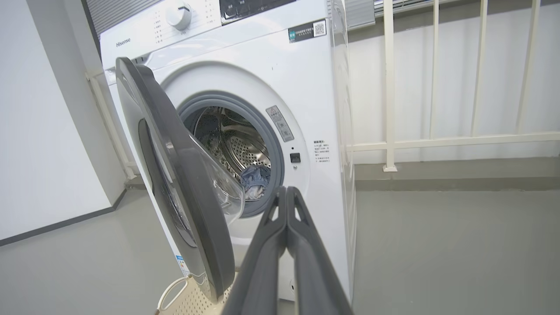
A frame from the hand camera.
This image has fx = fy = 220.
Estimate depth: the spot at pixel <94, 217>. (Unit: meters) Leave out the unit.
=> 1.382
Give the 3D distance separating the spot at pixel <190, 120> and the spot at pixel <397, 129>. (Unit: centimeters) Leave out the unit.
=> 100.1
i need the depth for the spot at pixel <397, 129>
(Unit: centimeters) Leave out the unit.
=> 110.1
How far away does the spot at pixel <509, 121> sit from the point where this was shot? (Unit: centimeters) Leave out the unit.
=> 95.2
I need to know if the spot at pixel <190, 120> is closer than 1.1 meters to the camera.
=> yes
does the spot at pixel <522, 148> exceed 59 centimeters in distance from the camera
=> yes
